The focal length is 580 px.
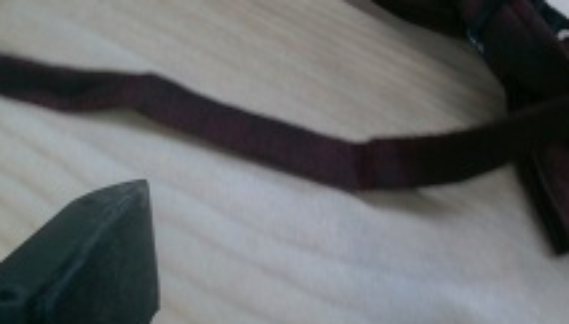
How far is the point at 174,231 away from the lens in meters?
0.155

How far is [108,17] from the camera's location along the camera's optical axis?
0.601 feet

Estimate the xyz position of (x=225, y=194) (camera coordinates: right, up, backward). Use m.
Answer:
(-0.015, -0.009, -0.159)

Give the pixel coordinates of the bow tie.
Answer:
(522, 33)

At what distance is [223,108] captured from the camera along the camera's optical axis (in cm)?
16.7

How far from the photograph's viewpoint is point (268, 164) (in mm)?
161

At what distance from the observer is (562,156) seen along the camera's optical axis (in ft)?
0.494

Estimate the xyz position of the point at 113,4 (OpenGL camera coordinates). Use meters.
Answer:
(-0.052, 0.048, -0.185)

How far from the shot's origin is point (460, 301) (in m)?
0.144

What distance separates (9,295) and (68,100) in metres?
0.113

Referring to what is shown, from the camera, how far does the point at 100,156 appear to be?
0.165m

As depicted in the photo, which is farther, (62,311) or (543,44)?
(543,44)

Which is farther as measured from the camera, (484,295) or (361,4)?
(361,4)

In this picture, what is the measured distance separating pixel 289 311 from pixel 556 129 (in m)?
0.082

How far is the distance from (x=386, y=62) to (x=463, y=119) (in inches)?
1.13

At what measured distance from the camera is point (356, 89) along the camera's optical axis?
169 mm

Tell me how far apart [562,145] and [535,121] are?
0.016 meters

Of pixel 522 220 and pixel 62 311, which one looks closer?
pixel 62 311
